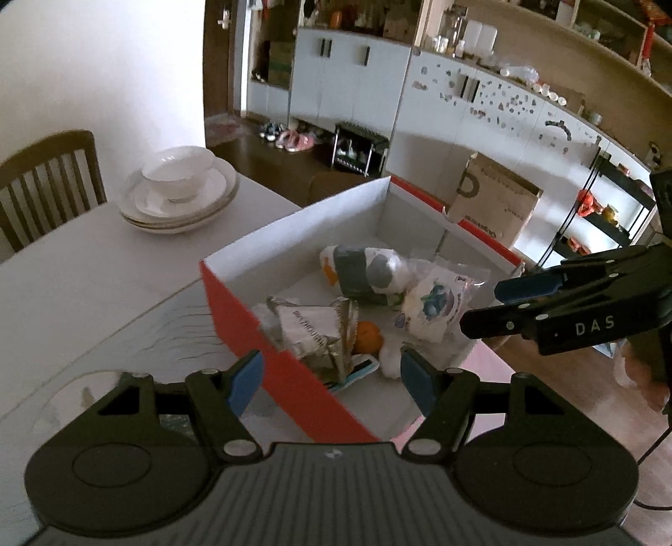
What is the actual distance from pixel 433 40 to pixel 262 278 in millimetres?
1921

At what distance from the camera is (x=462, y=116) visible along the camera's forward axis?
1.515m

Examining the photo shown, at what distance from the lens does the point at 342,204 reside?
36.7 centimetres

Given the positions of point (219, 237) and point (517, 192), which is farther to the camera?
point (517, 192)

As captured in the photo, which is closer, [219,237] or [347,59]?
[219,237]

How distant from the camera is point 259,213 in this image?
486 mm

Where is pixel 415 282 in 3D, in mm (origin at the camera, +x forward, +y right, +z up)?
(306, 82, -2)

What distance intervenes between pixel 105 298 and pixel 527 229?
192.8 cm

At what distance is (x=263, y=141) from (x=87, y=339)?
2.454 m

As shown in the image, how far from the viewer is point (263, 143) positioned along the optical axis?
7.815 feet

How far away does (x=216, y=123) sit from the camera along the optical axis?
2.593 m

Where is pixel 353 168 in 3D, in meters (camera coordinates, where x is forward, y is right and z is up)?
(2.080, 0.144, 0.772)

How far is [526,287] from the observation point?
0.705 ft

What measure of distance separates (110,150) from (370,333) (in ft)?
3.796

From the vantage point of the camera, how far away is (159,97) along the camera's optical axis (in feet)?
2.965

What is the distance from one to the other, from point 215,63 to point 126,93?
6.775 feet

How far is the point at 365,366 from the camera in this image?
0.984 ft

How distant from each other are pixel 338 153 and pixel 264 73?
1.218 metres

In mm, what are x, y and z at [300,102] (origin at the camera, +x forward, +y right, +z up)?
(2260, -261, 1444)

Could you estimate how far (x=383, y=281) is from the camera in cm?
32.4

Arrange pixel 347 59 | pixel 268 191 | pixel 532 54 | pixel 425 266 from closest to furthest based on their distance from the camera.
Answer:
pixel 425 266 → pixel 268 191 → pixel 532 54 → pixel 347 59

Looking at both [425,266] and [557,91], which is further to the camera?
[557,91]

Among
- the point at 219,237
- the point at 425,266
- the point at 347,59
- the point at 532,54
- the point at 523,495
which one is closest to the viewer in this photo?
the point at 523,495
